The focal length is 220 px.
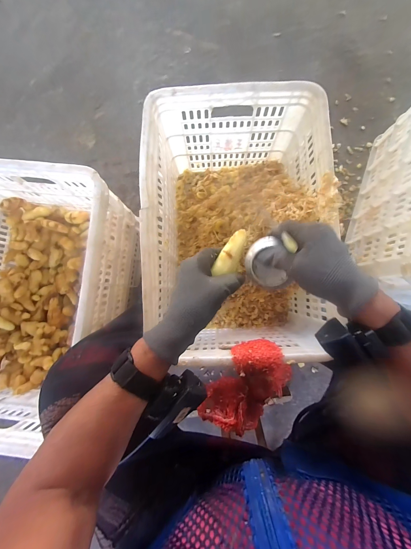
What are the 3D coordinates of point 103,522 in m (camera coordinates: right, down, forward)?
(-0.115, 0.280, 0.262)

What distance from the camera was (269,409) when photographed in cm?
65.7

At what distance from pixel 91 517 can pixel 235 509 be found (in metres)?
0.135

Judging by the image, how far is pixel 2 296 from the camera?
0.577 meters

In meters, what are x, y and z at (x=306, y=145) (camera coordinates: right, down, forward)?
(0.224, -0.286, 0.484)

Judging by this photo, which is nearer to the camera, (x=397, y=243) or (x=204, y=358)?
(x=204, y=358)

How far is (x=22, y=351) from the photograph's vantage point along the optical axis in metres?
0.571

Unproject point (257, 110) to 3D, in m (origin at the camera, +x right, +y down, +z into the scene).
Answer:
(0.115, -0.358, 0.479)

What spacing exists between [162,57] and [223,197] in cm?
56.3

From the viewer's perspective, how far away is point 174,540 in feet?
0.691

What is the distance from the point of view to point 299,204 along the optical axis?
1.490 feet

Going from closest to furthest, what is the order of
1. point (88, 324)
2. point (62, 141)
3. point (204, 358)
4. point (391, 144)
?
point (204, 358), point (88, 324), point (391, 144), point (62, 141)

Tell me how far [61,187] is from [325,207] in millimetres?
555

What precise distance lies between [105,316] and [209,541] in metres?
0.412

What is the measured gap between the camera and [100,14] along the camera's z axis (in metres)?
0.774

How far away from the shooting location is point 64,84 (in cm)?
78.1

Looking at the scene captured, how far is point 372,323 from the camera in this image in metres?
0.211

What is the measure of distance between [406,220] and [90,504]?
0.658 m

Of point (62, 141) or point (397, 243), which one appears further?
point (62, 141)

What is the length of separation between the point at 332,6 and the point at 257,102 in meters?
0.722

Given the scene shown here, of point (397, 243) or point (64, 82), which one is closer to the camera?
point (397, 243)

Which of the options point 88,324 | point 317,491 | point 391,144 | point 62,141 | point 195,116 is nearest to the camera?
point 317,491

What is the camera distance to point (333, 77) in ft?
2.260
